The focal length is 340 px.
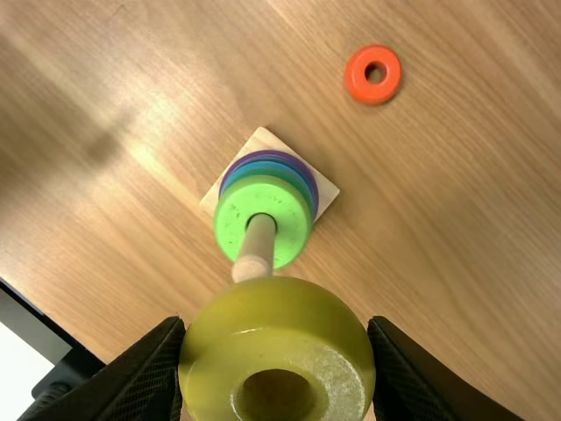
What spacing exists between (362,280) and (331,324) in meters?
0.248

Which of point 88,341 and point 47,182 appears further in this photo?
point 88,341

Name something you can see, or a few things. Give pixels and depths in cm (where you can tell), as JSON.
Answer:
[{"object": "upright peg", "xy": [259, 241], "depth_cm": 13.8}, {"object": "yellow ring", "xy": [278, 324]}, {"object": "orange ring", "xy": [358, 85]}]

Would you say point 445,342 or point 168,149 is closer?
point 168,149

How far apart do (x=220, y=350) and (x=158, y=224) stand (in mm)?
246

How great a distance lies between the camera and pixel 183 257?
0.309 meters

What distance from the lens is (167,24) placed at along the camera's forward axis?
0.883 feet

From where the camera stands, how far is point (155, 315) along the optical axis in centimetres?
32.1

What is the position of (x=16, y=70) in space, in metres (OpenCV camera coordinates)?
(-0.212, -0.116, 0.276)

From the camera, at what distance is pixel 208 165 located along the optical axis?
292 millimetres

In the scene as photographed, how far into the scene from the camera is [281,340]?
0.074m

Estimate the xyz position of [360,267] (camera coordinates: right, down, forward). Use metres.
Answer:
(0.078, 0.051, 0.311)

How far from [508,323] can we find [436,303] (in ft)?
0.249

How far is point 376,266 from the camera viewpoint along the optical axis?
0.311 metres

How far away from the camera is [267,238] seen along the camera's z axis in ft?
0.481

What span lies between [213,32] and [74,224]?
20.5cm

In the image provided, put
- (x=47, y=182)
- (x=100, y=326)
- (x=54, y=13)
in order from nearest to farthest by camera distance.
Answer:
1. (x=54, y=13)
2. (x=47, y=182)
3. (x=100, y=326)

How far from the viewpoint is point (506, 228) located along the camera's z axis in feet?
0.993
